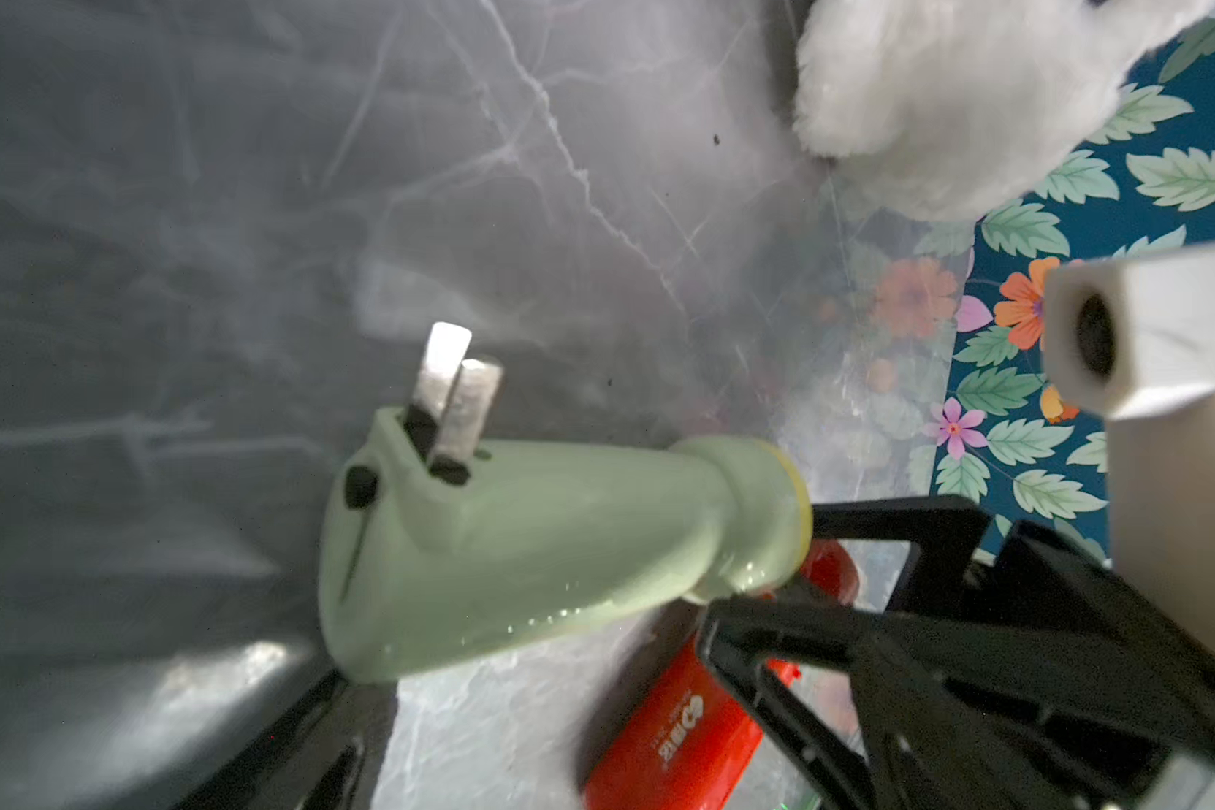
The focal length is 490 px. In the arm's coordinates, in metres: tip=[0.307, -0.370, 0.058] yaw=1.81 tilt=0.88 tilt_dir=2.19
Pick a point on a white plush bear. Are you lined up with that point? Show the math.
White plush bear: at (969, 52)
Going straight down, the gripper lands at: (516, 581)
Gap right in the image ≈ 0.117 m
Gap up in the image ≈ 0.130 m
Image right, in the arm's axes = (cos(yaw), sin(yaw)) = (cos(1.81), sin(1.81)) = (-0.237, 0.972)
Image up, in the arm's axes = (-sin(yaw), cos(yaw)) = (-0.972, -0.237)
Move = gap right * image right + gap up * image up = 0.117 * (-0.237, 0.972) + 0.130 * (-0.972, -0.237) = (-0.154, 0.083) m
Target = tip + move = (0.307, -0.370) + (-0.154, 0.083) = (0.153, -0.287) m
Length of the move = sqrt((-0.154)^2 + 0.083^2) = 0.175 m
Lined up (within 0.02 m)? 0.175 >= 0.02, so no
